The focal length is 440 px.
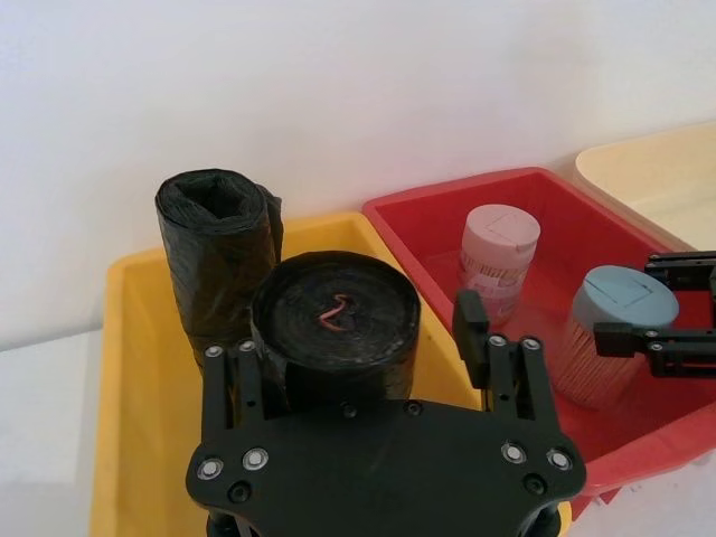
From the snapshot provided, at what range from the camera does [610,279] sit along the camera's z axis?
10.25 inches

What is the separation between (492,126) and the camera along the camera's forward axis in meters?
0.37

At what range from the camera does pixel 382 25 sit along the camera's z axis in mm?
280

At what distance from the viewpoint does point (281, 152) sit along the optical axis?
29.7 centimetres

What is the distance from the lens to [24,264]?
27.2 centimetres

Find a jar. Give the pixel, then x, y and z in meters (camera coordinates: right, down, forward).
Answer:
(612, 308), at (0.141, 0.021, 0.241)

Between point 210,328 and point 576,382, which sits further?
point 576,382

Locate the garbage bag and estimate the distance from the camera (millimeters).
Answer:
(335,323), 131 millimeters

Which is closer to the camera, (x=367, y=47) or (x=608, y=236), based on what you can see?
(x=367, y=47)

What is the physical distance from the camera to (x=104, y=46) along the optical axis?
223 mm

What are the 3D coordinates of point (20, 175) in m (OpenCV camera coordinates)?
(-0.184, -0.052, 0.238)

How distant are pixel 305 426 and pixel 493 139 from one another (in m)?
0.33

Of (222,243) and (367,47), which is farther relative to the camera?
(367,47)

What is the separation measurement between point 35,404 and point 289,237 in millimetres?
197

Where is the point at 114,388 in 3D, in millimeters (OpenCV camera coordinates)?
(-118, 58, 212)

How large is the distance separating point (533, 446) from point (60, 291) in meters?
0.31

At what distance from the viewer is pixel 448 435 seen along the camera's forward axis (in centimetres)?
11.0

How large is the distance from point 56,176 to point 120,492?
0.18 m

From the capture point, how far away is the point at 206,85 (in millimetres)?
254
